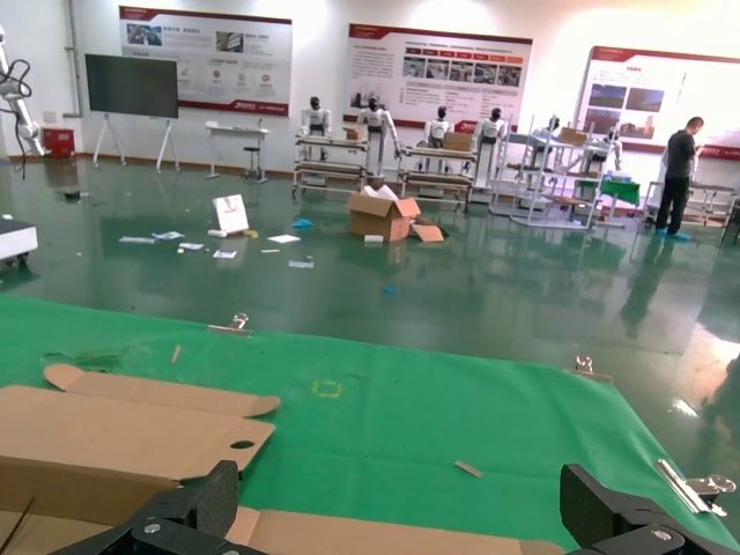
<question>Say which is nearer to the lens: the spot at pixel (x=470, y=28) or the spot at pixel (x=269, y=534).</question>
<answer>The spot at pixel (x=269, y=534).</answer>
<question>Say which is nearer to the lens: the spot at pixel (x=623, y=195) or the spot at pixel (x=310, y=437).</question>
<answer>The spot at pixel (x=310, y=437).</answer>
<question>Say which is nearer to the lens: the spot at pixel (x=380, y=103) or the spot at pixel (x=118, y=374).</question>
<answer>The spot at pixel (x=118, y=374).</answer>
